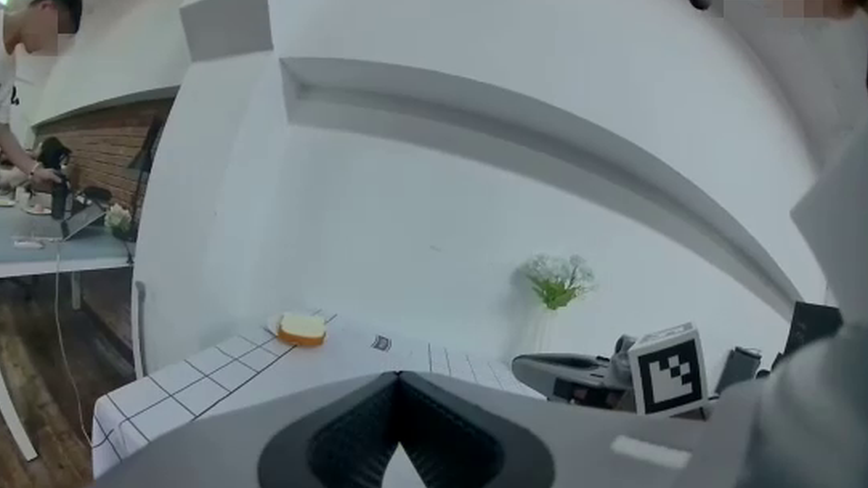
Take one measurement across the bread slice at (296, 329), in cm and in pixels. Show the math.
Physical span ≈ 10.4 cm
Edge pixels: (280, 327), (325, 333)
Span in pixels = sqrt((325 - 280)^2 + (333 - 327)^2) = 45 px
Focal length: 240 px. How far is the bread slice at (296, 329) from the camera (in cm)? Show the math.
Distance from the camera = focal length * physical span / span in pixels = 240 * 10.4 / 45 = 55.5 cm
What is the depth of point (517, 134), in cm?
68.7
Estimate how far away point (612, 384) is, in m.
0.167
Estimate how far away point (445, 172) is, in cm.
70.7
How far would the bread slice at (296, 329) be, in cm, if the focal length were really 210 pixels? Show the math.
Distance from the camera = focal length * physical span / span in pixels = 210 * 10.4 / 45 = 48.5 cm
